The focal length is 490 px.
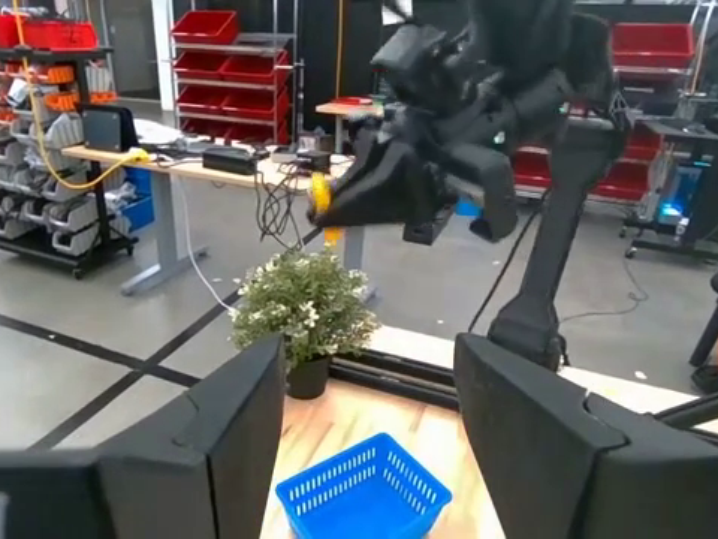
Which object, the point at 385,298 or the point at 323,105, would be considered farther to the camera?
the point at 323,105

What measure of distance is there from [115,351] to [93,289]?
676mm

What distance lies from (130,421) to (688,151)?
4075 mm

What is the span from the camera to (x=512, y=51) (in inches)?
12.76

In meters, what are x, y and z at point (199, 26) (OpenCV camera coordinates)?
(-1.547, -2.356, 4.596)

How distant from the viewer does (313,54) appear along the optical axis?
469.0 centimetres

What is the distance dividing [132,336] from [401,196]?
2.293 meters

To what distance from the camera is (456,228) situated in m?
4.048

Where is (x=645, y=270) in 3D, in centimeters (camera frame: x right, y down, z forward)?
(199.9, 0.6, 350.2)

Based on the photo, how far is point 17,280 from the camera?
2.664 meters

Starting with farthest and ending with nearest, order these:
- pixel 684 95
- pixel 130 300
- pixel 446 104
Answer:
pixel 684 95 > pixel 130 300 > pixel 446 104

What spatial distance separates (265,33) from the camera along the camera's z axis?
14.996ft

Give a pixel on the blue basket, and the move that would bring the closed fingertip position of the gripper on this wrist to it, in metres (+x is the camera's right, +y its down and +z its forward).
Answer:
(362, 482), offset (0.001, 0.230, 0.457)

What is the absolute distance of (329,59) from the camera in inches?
184.60

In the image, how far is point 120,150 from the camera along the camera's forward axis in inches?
92.95

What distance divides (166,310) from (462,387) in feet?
8.653

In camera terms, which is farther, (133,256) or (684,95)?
(684,95)

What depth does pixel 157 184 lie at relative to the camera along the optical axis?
2649 mm
